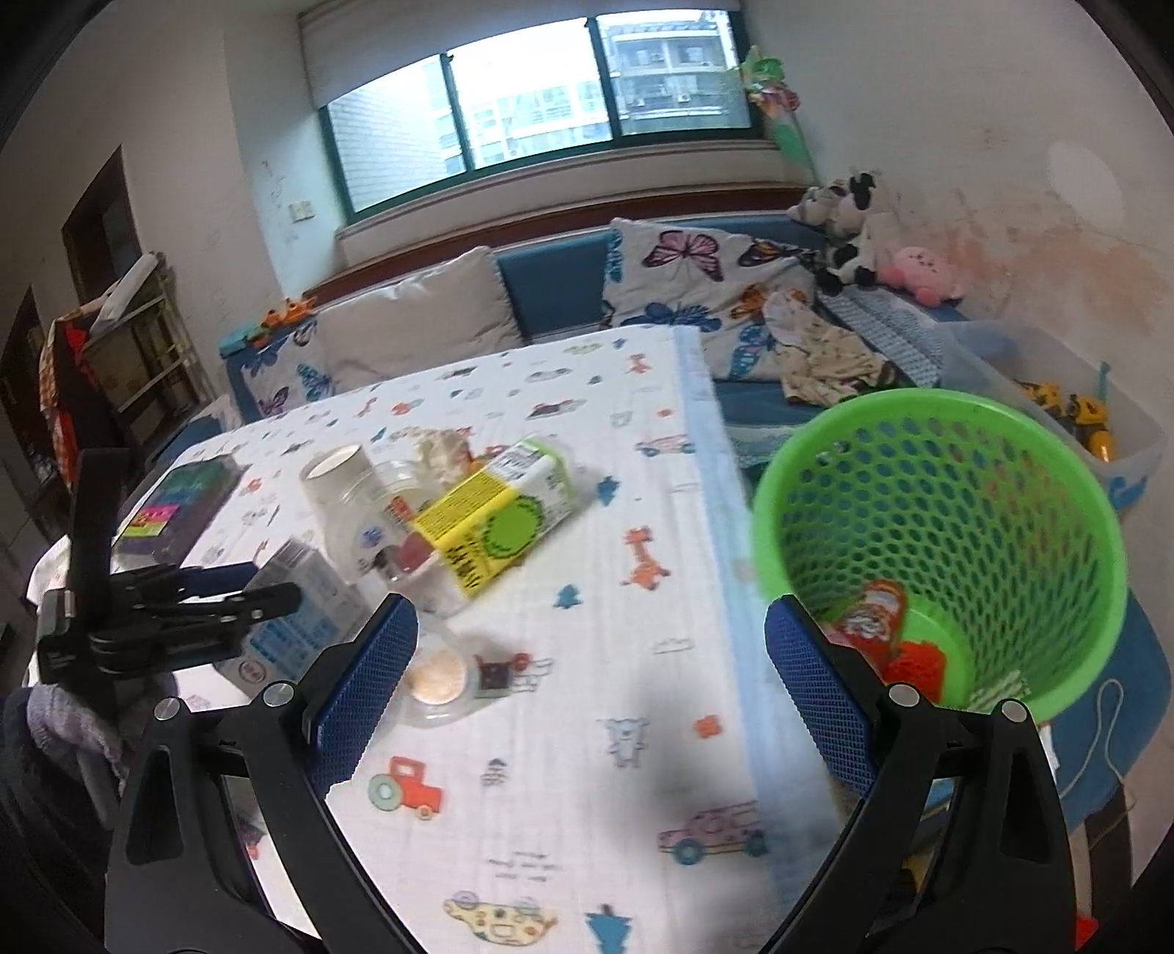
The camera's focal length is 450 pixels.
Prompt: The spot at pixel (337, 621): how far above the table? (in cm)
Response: It's 2.3 cm up.

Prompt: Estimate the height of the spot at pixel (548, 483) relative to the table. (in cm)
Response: It's 4.0 cm up.

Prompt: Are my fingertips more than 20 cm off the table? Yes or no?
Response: no

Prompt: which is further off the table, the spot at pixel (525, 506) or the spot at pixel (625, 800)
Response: The spot at pixel (525, 506) is higher.

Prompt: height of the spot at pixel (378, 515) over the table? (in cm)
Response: Its height is 6.9 cm.

